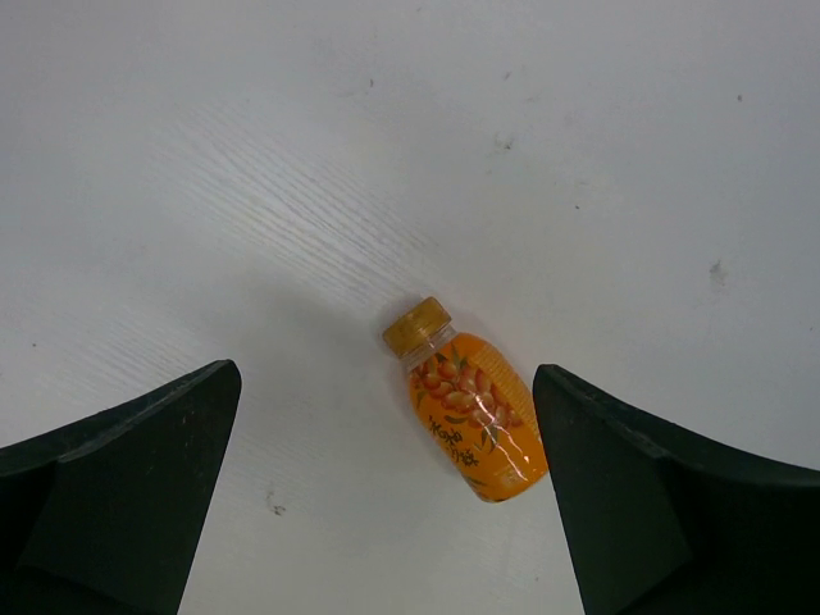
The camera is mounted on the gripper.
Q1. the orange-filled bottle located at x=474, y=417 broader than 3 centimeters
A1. Yep

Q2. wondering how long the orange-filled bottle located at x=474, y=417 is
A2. 11.7 centimeters

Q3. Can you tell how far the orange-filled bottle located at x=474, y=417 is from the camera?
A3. 26.5 centimeters

